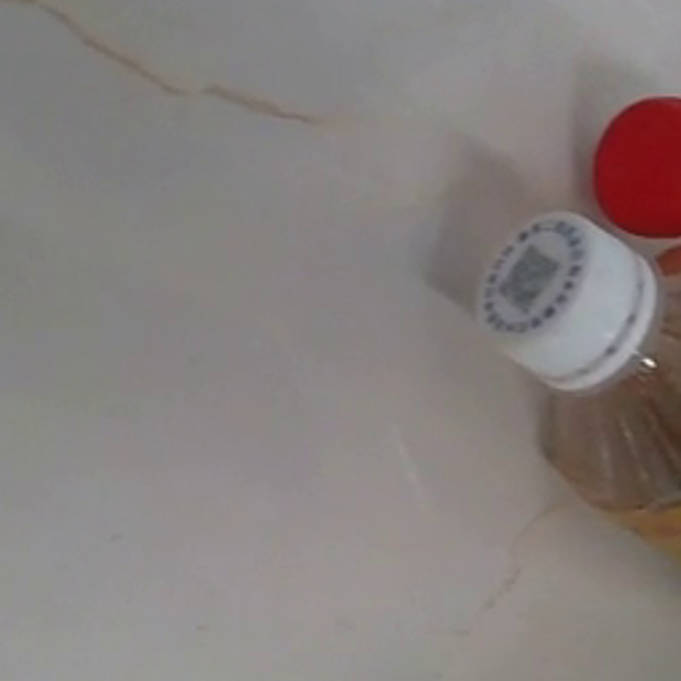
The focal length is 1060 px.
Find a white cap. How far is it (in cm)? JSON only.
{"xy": [567, 301], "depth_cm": 19.0}
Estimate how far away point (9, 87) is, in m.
0.17
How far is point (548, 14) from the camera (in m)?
0.26
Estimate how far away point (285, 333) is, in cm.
20.3
